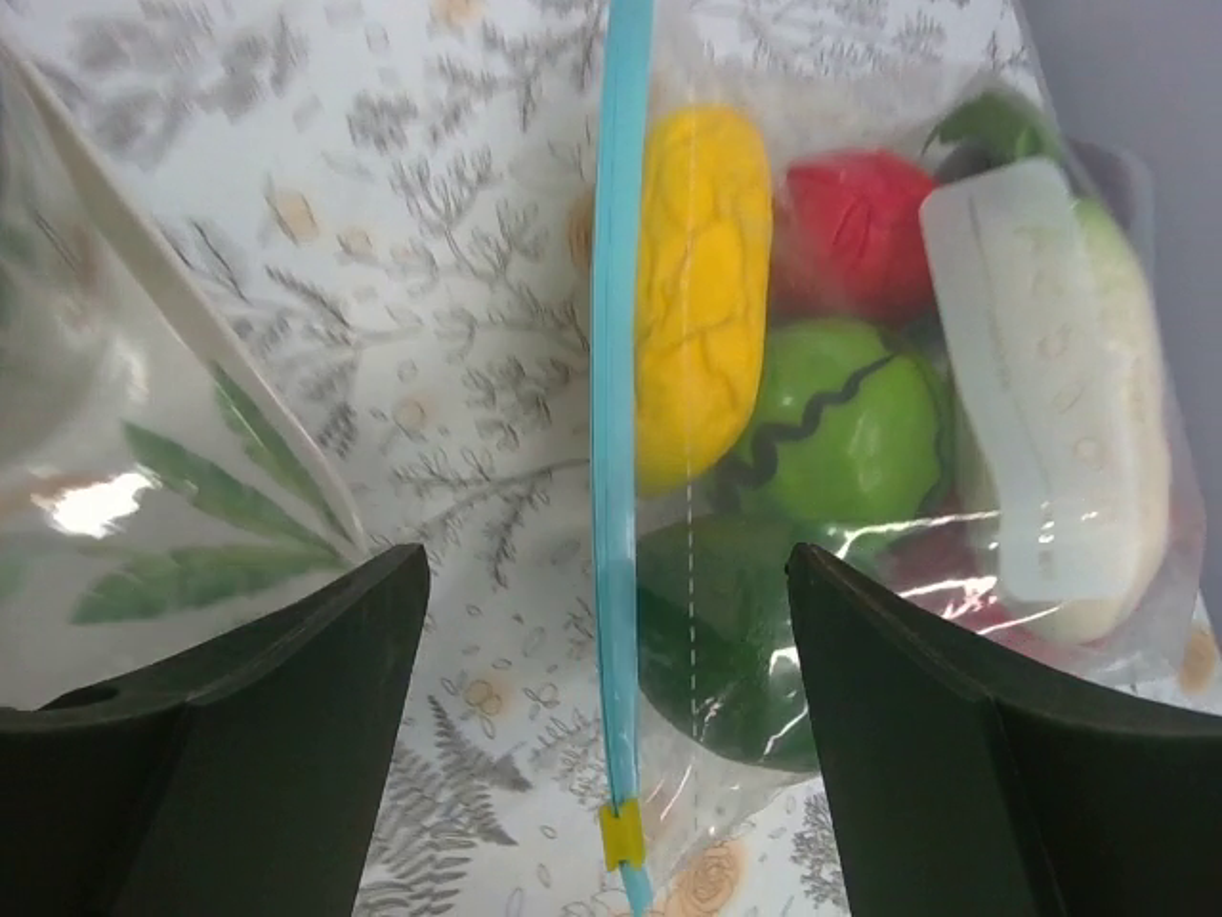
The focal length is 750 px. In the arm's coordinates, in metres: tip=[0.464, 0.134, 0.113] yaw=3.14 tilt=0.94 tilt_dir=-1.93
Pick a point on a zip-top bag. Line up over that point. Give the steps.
Zip-top bag: at (736, 660)
Going straight down, the gripper lands at: (468, 521)
Gap right in the picture: about 0.045 m
Gap up in the picture: about -0.031 m
Picture right, in the arm's axes = (cos(yaw), sin(yaw)) = (cos(3.14), sin(3.14)) = (-1.000, 0.002)
Picture up, in the arm's axes = (-sin(yaw), cos(yaw)) = (-0.002, -1.000)
Move = gap right * picture right + gap up * picture up = 0.045 * (-1.000, 0.002) + (-0.031) * (-0.002, -1.000) = (-0.045, 0.031) m
Goal = tip + move = (0.464, 0.134) + (-0.045, 0.031) = (0.419, 0.165) m
Distance to move = sqrt((-0.045)^2 + 0.031^2) = 0.055 m
Already lined up (within 0.02 m)? 0.055 >= 0.02, so no
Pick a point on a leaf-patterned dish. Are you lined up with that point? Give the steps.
Leaf-patterned dish: at (115, 478)
Going straight down, the gripper lands at: (468, 521)
Gap right in the picture: about -0.098 m
Gap up in the picture: about 0.015 m
Picture right, in the arm's axes = (cos(yaw), sin(yaw)) = (cos(3.14), sin(3.14)) = (-1.000, 0.002)
Picture up, in the arm's axes = (-sin(yaw), cos(yaw)) = (-0.002, -1.000)
Move = gap right * picture right + gap up * picture up = -0.098 * (-1.000, 0.002) + 0.015 * (-0.002, -1.000) = (0.098, -0.015) m
Goal = tip + move = (0.464, 0.134) + (0.098, -0.015) = (0.562, 0.119) m
Distance to move = sqrt(0.098^2 + (-0.015)^2) = 0.099 m
Lined up (within 0.02 m)? 0.099 >= 0.02, so no
